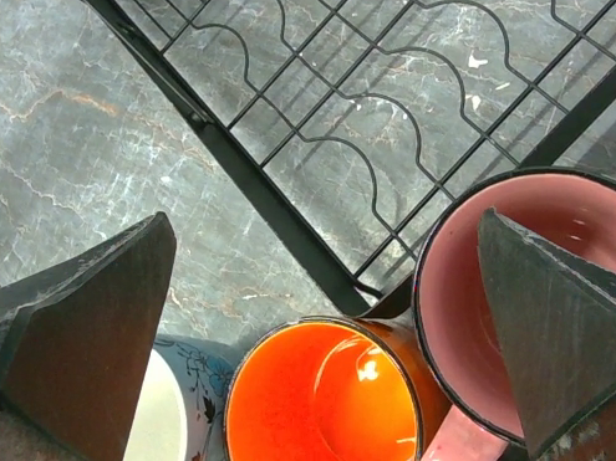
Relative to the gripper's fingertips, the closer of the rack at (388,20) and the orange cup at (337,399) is the orange cup.
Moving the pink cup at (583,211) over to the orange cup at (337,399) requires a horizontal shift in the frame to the left.
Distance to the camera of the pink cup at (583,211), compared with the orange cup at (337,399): closer.
